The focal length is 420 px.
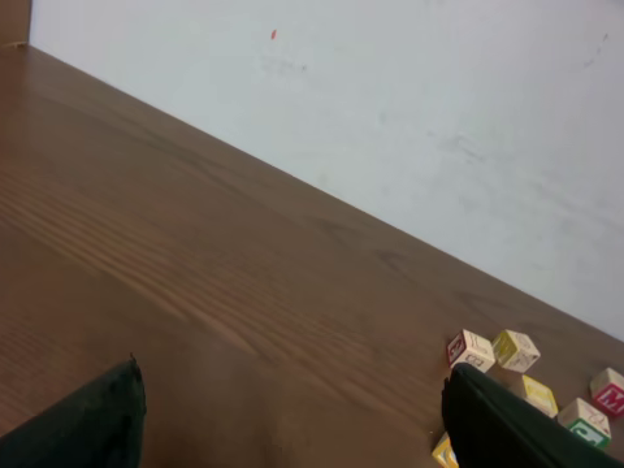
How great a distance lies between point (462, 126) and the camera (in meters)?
0.553

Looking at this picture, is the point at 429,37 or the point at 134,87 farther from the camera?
the point at 134,87

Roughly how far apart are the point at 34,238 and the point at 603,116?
2.036 feet

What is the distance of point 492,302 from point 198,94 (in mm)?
498

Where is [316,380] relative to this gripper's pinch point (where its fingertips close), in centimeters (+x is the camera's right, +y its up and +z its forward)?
(0.8, -7.9, 23.1)

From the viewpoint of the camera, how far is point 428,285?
52.5 cm

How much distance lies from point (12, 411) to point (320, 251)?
32.6cm

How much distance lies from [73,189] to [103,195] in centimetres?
2.7

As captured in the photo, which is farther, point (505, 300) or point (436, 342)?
point (505, 300)

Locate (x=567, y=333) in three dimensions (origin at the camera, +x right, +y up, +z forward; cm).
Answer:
(34.3, -13.4, 57.6)

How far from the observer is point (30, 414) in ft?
0.728

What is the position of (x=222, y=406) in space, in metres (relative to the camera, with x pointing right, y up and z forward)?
(-0.059, -0.114, 0.275)

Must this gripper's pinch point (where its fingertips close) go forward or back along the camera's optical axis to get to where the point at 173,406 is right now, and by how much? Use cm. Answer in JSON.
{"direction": "forward", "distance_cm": 16.5}

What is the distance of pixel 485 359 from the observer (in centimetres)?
40.0

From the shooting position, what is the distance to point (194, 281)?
36.0 cm

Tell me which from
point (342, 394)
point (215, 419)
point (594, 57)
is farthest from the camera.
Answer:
point (594, 57)

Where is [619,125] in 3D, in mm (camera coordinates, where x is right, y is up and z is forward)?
(370, 131, 518)

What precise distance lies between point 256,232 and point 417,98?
275 mm

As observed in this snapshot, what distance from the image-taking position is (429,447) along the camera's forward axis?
317 mm

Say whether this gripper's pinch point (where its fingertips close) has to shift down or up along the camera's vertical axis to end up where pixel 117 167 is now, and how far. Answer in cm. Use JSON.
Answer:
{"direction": "up", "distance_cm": 10.8}

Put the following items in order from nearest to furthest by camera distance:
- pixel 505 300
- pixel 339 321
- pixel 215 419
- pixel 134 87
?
pixel 215 419
pixel 339 321
pixel 505 300
pixel 134 87

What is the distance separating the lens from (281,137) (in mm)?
608

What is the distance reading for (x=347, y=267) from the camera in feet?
1.579

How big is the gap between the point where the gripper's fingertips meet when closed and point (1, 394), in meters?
0.217

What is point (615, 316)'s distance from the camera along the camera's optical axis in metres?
0.624

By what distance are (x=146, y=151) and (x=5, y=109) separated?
0.156m

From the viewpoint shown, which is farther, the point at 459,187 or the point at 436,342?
the point at 459,187
